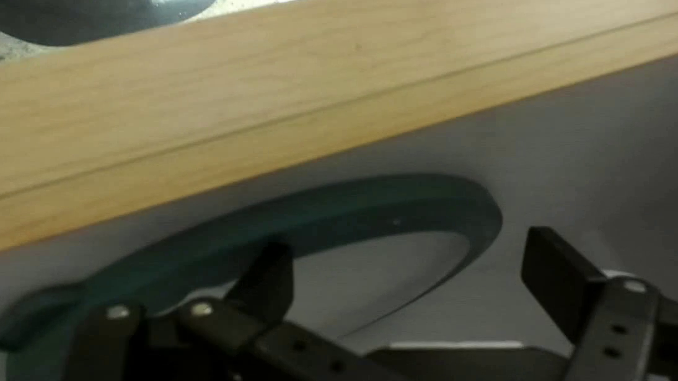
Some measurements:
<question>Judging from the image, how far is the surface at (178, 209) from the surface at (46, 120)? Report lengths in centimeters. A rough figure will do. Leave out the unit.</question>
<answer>5</answer>
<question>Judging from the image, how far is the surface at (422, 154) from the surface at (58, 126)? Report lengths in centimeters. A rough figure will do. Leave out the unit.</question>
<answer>12</answer>
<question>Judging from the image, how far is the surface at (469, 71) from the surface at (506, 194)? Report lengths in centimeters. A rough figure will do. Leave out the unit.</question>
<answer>10</answer>
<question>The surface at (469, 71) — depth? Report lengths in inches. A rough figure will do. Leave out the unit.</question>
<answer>6</answer>
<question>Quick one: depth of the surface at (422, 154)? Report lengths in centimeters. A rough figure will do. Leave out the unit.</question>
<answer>16</answer>
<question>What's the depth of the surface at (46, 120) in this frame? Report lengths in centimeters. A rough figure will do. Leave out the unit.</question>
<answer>13</answer>
